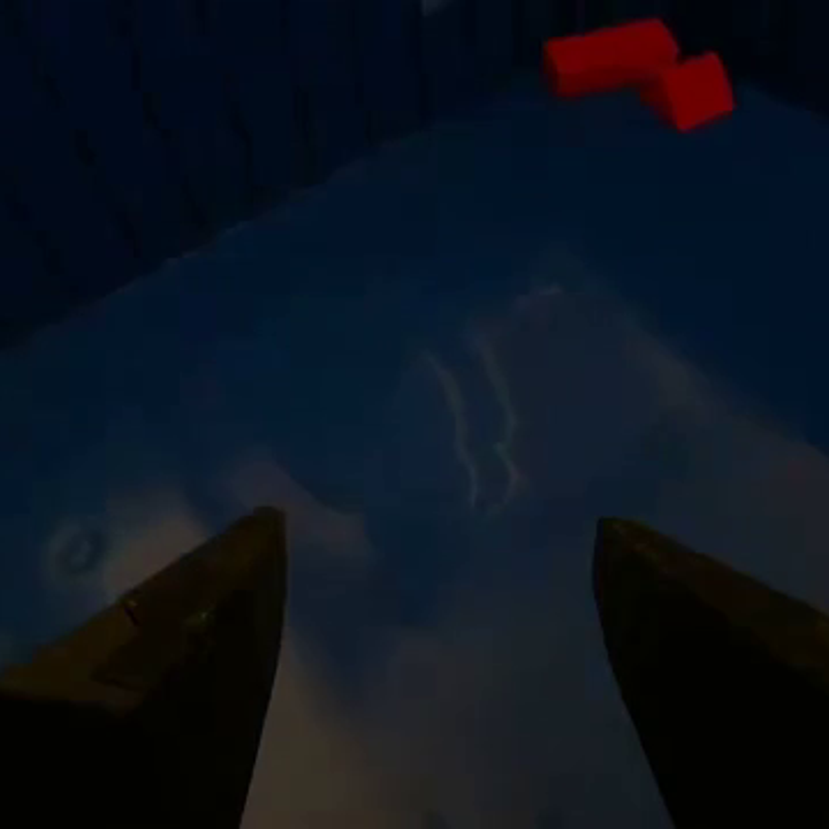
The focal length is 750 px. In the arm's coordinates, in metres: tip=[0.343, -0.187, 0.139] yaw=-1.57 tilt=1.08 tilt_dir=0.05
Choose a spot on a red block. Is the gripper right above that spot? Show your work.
Red block: pixel (597, 61)
Where the gripper would land: (443, 791)
Offset right in the image ≈ 0.097 m
Offset up in the image ≈ 0.318 m
Image right, in the arm's axes = (cos(yaw), sin(yaw)) = (cos(-1.57), sin(-1.57)) = (0.001, -1.000)
Image up, in the arm's axes = (-sin(yaw), cos(yaw)) = (1.000, 0.001)
Move = offset right * image right + offset up * image up = 0.097 * (0.001, -1.000) + 0.318 * (1.000, 0.001) = (0.318, -0.097) m
Target = tip + move = (0.343, -0.187) + (0.318, -0.097) = (0.661, -0.284) m
Distance to move = sqrt(0.318^2 + (-0.097)^2) = 0.332 m
Lined up (within 0.02 m)? 0.332 >= 0.02, so no
